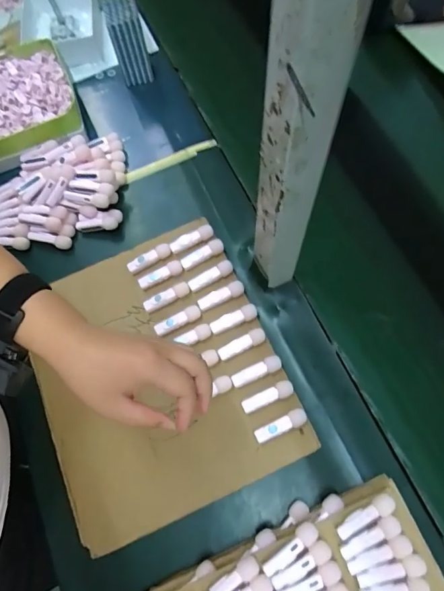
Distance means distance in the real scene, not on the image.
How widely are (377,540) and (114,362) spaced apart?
30.8cm

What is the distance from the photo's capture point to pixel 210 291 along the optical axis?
0.556 metres

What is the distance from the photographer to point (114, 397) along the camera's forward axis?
332 millimetres

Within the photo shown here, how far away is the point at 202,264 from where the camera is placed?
57.1cm

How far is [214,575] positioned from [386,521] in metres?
0.179

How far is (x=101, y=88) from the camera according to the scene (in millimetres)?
718

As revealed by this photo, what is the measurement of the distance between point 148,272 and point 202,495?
29.3 cm

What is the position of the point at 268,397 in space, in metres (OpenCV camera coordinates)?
(0.057, 0.124, 0.499)

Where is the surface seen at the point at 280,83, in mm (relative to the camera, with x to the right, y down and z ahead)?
(38, -137, 265)

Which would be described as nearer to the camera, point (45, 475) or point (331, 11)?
point (331, 11)

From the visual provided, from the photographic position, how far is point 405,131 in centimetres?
67.8

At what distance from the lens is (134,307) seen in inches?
22.14

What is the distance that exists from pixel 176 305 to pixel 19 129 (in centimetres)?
37.2

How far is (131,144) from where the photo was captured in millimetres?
711

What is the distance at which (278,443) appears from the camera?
1.605 ft

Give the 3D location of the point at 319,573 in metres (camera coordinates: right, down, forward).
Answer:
(0.093, 0.268, 0.394)

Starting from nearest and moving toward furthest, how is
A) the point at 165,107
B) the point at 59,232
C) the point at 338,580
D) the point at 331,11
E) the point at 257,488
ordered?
the point at 331,11 < the point at 338,580 < the point at 257,488 < the point at 59,232 < the point at 165,107

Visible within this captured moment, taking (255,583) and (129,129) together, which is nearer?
(255,583)

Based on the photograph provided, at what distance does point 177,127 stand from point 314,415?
1.616ft

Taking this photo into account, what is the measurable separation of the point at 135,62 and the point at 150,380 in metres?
0.569

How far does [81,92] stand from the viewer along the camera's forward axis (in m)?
0.728

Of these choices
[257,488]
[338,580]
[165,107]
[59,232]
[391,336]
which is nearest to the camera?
[338,580]

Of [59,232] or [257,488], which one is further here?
[59,232]
